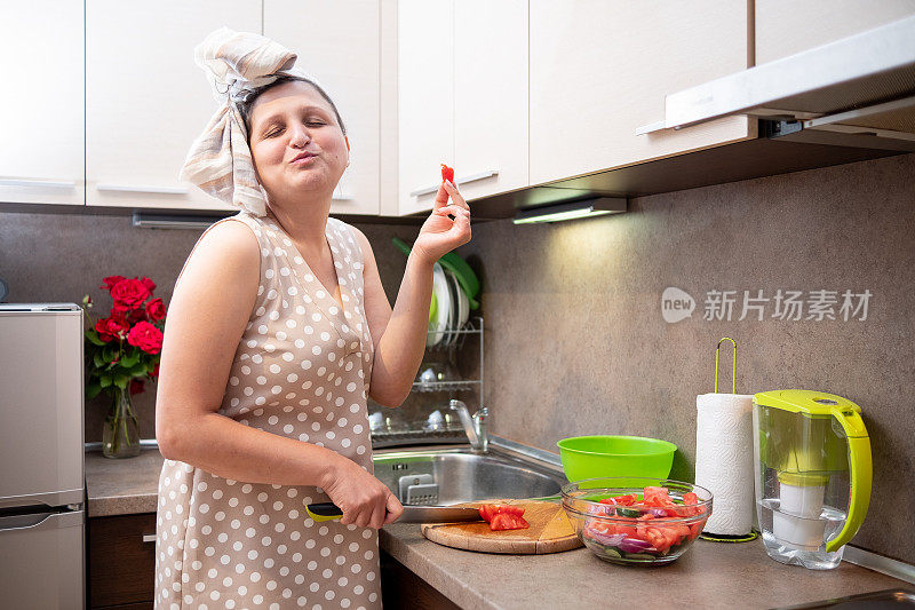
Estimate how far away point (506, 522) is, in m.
1.341
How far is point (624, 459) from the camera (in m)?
1.519
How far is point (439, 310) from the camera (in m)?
2.283
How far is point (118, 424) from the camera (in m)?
2.043
